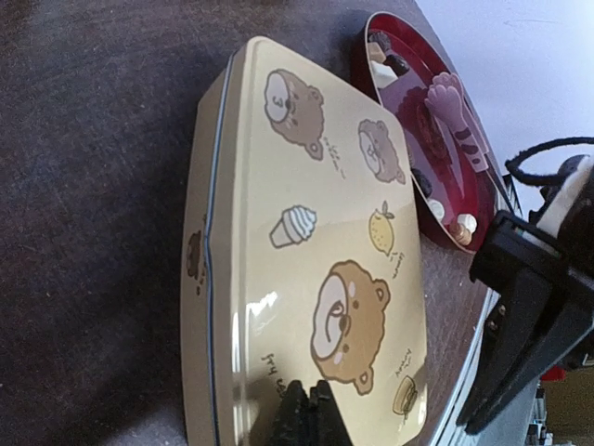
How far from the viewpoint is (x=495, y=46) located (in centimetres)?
50.3

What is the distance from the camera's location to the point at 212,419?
3.52 inches

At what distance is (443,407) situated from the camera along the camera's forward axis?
25.8 centimetres

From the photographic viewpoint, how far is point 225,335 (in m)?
0.088

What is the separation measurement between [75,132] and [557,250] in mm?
237

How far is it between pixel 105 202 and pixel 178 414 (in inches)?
3.85

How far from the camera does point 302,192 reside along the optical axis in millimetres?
117

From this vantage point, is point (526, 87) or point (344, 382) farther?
point (526, 87)

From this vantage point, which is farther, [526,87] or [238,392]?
[526,87]

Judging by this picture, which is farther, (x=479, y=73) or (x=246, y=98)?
(x=479, y=73)

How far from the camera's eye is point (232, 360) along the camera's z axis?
8.6 centimetres

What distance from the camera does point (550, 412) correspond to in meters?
0.604

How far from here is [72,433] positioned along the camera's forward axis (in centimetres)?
8.3

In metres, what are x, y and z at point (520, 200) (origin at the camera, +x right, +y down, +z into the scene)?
(0.547, -0.081, 0.664)

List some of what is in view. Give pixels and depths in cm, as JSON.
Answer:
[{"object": "tin", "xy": [306, 251], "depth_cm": 11.3}]

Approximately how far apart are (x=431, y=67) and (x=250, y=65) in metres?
0.394

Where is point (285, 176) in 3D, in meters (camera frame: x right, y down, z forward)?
(-0.007, -0.021, 0.113)

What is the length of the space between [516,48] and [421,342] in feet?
2.195
